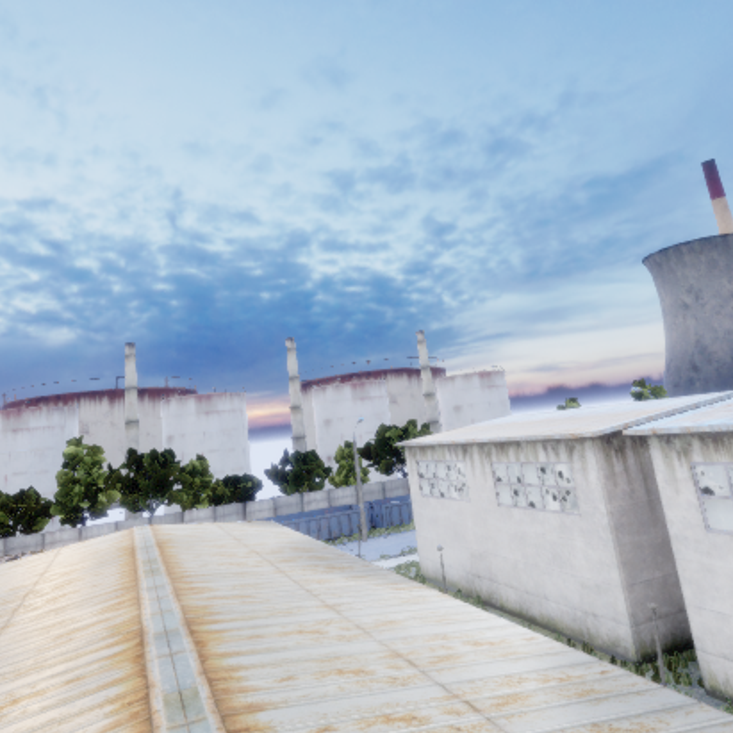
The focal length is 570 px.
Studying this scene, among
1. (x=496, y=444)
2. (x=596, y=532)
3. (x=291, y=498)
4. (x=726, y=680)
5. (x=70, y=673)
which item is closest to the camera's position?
(x=70, y=673)

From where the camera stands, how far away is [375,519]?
56.8 metres

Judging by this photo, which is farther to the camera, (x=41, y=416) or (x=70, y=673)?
(x=41, y=416)

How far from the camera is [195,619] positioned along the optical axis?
12.4 metres

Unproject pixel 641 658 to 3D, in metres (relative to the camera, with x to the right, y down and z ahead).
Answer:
(9.66, 10.19, 22.12)

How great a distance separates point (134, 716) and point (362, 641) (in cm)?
419

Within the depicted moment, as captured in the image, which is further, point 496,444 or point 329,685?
point 496,444

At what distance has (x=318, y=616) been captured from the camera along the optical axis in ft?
42.0

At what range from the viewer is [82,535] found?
51.9 meters

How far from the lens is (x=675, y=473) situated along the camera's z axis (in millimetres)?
19618

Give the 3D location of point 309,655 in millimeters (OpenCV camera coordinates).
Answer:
(-996, 4801, 10319)

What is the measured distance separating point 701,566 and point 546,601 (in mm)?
8529

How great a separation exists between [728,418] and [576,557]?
28.9 feet

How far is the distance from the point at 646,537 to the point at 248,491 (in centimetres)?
4478

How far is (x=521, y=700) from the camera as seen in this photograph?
8.60 m

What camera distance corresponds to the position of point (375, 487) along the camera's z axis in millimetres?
62830

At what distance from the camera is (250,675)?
370 inches

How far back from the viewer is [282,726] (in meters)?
7.68

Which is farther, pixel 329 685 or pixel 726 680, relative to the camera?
pixel 726 680

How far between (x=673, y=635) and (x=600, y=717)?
1770 centimetres

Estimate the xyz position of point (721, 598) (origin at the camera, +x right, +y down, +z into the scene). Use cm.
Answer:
(1066, 687, 1870)

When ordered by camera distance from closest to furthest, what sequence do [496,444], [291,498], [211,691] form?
[211,691], [496,444], [291,498]

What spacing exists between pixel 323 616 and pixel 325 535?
136ft
